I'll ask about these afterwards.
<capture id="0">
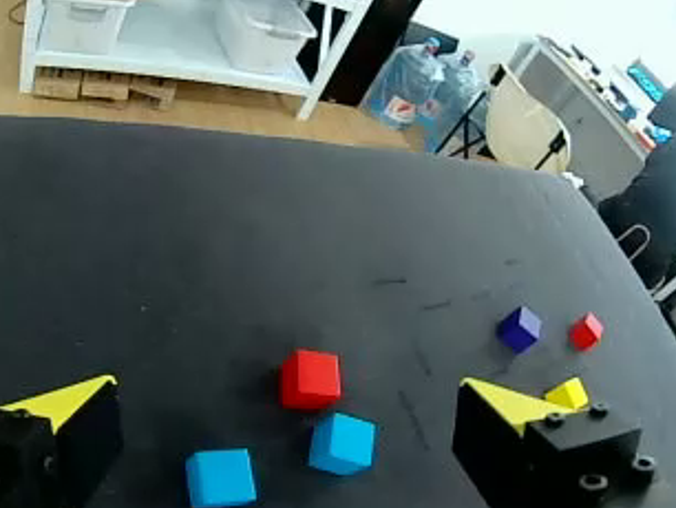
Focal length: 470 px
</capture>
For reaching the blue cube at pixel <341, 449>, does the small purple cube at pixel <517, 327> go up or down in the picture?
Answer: down
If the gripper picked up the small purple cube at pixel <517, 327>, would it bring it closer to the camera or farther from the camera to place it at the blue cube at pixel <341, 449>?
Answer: closer
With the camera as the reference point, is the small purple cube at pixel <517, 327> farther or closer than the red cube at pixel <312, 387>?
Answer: farther
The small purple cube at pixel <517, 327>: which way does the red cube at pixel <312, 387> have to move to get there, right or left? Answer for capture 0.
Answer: right
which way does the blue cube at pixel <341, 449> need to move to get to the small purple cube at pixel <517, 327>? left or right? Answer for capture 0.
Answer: right
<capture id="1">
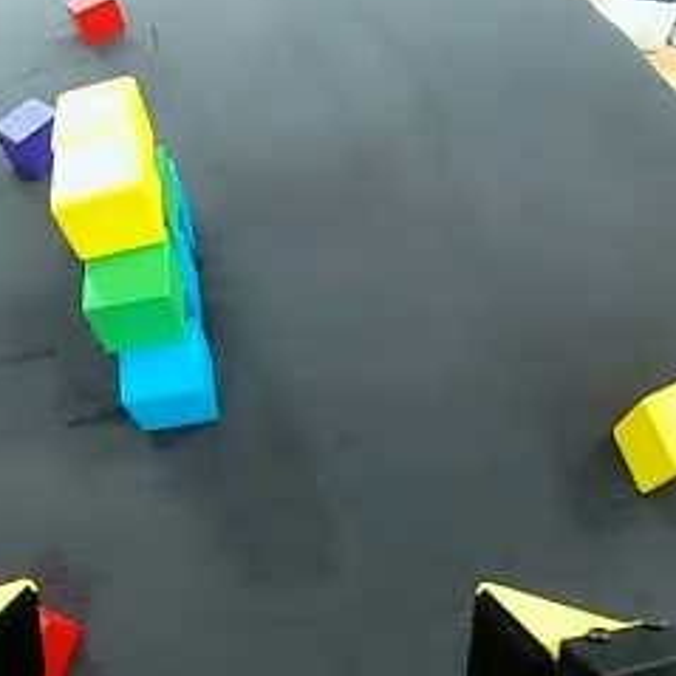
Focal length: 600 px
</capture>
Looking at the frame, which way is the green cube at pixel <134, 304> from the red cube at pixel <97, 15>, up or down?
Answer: down
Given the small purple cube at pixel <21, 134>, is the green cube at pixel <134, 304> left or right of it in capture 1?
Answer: right
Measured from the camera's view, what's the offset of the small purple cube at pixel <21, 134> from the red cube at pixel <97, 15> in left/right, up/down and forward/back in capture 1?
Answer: left 0.6 inches, then down 4.8 inches, then back 2.6 inches
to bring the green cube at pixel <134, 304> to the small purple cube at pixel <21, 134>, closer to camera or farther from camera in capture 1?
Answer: farther
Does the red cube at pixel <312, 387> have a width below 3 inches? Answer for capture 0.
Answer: yes
